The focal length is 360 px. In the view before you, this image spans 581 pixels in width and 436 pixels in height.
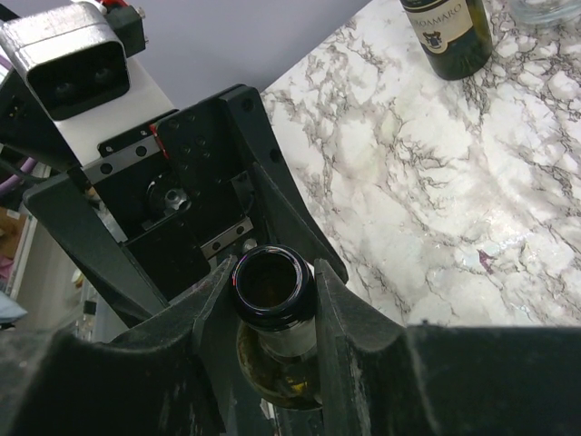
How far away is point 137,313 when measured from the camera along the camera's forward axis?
0.183 metres

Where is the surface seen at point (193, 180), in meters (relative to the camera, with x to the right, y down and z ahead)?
(-0.056, -0.023, 0.201)

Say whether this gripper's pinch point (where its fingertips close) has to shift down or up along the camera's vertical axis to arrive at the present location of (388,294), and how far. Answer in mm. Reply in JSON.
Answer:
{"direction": "down", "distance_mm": 65}

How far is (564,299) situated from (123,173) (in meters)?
0.358

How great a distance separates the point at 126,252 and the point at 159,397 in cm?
12.9

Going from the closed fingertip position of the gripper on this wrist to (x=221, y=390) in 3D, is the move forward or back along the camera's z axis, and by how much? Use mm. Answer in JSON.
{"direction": "back", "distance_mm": 45}

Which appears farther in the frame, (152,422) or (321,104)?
(321,104)

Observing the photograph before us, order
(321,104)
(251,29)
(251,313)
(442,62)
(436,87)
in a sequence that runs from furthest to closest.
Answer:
(251,29) > (321,104) > (436,87) > (442,62) > (251,313)

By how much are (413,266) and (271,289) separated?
11.99 inches

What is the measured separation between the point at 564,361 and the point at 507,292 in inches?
13.97

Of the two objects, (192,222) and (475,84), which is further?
(475,84)

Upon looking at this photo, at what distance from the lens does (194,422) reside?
3.11 inches

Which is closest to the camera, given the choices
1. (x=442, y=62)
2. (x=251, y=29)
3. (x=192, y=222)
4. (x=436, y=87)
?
(x=192, y=222)

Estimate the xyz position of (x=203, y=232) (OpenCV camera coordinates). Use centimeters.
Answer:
(-5.3, 0.7, 21.3)

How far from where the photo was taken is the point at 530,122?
382mm

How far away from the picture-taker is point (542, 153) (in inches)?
14.27

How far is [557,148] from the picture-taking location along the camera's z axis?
13.99 inches

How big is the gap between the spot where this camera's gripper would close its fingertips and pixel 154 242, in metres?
0.083

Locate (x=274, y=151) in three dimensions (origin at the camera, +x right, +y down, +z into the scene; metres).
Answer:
(-0.011, -0.040, 0.206)

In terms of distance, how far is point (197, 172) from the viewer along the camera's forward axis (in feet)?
0.659

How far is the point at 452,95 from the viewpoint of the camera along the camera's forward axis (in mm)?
455

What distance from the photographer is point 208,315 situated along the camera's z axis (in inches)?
3.55

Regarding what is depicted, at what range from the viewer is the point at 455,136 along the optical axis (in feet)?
1.413

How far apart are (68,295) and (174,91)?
1.952 m

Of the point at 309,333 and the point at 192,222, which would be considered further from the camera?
the point at 192,222

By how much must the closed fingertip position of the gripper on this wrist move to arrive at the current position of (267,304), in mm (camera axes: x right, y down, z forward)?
(-4, 11, -20)

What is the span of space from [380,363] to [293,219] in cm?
15.3
